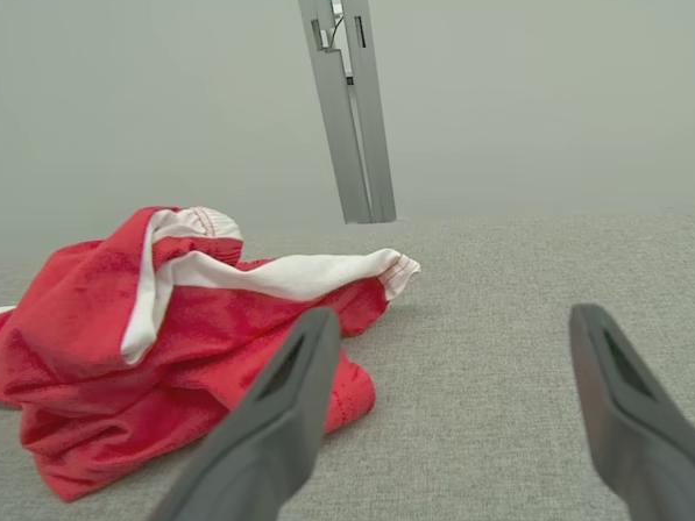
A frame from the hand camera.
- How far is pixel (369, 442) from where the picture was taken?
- around 10.1 in
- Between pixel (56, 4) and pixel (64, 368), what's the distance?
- around 26.5 in
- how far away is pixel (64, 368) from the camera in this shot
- around 9.4 in
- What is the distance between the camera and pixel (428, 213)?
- around 30.9 in
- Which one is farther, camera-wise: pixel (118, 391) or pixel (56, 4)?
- pixel (56, 4)
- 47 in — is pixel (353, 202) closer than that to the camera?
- yes
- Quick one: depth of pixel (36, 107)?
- around 32.6 in
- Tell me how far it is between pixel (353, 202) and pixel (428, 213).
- around 4.1 in
